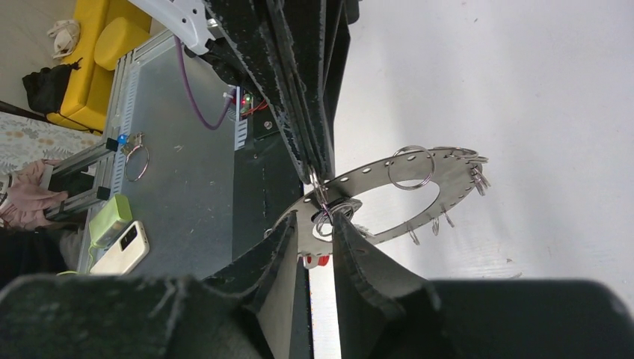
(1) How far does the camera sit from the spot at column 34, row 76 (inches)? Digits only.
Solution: 83.3
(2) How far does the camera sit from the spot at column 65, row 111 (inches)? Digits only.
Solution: 80.9
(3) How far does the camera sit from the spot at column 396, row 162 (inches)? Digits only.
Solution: 6.2
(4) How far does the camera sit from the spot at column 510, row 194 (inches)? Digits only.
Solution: 13.4
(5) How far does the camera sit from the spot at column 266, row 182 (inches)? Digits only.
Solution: 20.1
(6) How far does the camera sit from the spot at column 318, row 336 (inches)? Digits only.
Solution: 15.7
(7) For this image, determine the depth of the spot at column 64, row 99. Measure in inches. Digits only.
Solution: 82.7
